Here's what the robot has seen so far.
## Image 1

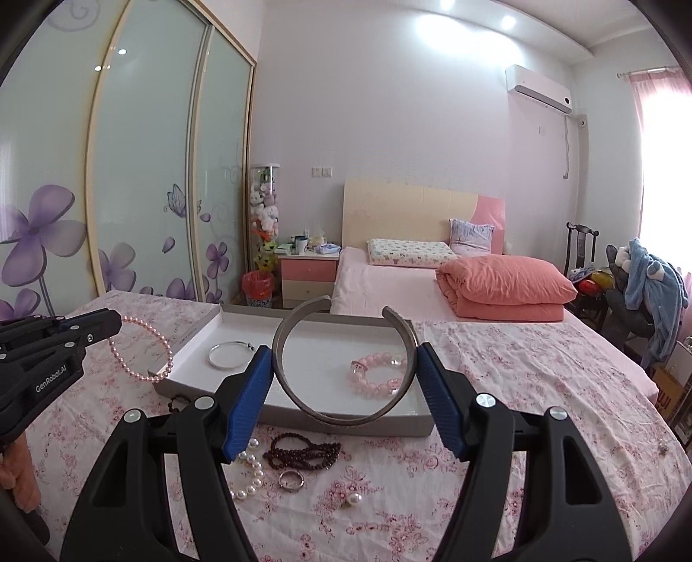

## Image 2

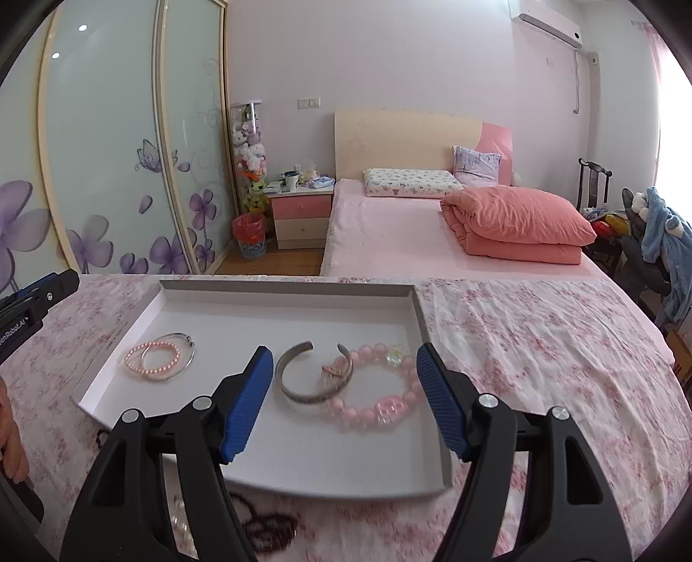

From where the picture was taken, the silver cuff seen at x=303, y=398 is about 0.19 m away.
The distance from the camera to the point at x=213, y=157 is 1.67 m.
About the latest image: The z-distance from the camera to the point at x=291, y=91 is 1.67 m.
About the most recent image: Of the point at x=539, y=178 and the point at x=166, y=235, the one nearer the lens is the point at x=166, y=235.
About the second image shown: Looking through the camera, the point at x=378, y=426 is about 0.18 m away.
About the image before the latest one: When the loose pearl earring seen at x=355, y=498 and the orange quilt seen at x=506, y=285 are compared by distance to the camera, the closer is the loose pearl earring.
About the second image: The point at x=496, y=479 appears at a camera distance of 0.04 m.
